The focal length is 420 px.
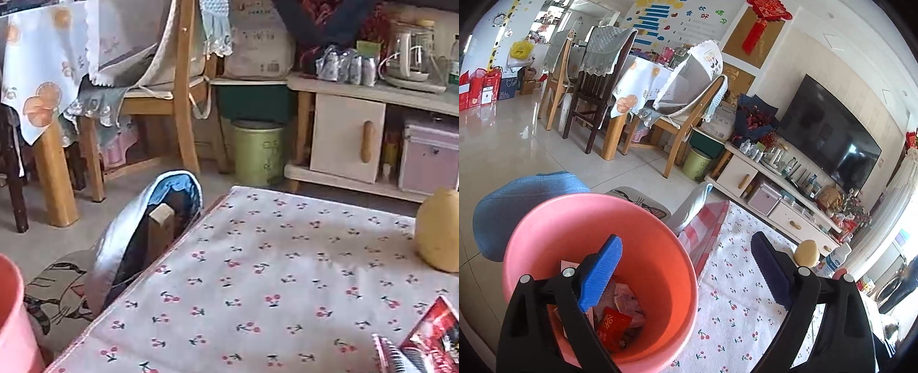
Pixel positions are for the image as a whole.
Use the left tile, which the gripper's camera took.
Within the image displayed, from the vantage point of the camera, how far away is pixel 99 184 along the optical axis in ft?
5.15

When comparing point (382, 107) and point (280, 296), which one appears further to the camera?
point (382, 107)

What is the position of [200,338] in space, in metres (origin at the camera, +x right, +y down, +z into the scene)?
(-0.021, 0.116, 0.307)

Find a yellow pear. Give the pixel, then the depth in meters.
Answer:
(453, 230), 0.363 meters

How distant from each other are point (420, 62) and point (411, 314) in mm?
1219

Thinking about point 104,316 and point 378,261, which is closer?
point 104,316

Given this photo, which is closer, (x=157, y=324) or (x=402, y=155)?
(x=157, y=324)

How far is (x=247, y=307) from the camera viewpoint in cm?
34.3

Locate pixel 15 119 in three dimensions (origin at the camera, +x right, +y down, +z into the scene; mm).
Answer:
(-692, -245, 1254)

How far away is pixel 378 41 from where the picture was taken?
1415mm

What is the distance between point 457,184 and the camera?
126.7cm

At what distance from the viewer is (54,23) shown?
116.8 centimetres

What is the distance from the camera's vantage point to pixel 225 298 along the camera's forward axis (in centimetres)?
35.4

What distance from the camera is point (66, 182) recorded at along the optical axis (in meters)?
1.39

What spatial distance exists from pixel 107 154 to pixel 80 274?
1.14 m

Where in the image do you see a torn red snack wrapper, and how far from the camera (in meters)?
(439, 367), 0.258 meters

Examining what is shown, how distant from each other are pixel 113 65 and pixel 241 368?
1192 millimetres

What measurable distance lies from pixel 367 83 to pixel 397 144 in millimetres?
234

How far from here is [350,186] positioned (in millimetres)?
1439
